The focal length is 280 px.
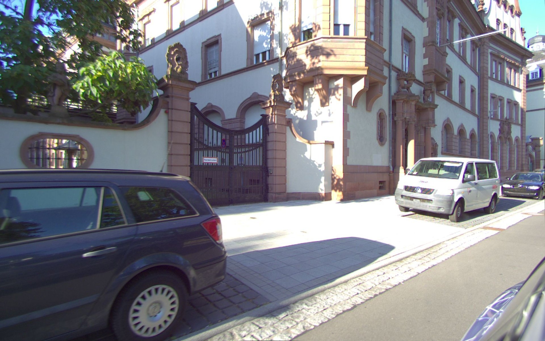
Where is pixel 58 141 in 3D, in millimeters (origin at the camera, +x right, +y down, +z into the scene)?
(-5314, -619, 7112)

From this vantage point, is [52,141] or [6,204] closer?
[6,204]

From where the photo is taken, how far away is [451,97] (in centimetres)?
2190

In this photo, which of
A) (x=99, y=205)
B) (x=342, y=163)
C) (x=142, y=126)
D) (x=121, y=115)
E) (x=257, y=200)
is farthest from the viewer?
(x=121, y=115)

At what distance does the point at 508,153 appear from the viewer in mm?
31510

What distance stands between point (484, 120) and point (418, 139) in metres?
17.0

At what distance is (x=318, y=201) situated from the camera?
1201 centimetres

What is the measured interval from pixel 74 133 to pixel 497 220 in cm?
1277

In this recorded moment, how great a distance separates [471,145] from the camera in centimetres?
2624

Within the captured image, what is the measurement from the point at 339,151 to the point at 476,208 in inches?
203

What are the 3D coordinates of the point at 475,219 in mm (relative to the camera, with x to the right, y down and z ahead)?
(6581, 1608, 8989)

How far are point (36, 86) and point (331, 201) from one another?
34.3ft

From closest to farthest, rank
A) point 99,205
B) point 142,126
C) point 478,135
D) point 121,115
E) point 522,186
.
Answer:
point 99,205 < point 142,126 < point 522,186 < point 121,115 < point 478,135

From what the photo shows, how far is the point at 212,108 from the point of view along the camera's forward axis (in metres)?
17.5

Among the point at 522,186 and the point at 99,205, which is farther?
the point at 522,186

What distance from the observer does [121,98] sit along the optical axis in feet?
25.4

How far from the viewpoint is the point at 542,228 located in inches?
297

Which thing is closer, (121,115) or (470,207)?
(470,207)

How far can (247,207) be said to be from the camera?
10.4 meters

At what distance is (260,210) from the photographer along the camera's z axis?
979cm

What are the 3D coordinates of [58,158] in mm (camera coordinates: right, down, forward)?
(-5293, -205, 7083)

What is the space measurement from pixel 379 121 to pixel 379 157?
2.04 m

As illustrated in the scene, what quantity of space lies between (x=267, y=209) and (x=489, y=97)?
3068 cm
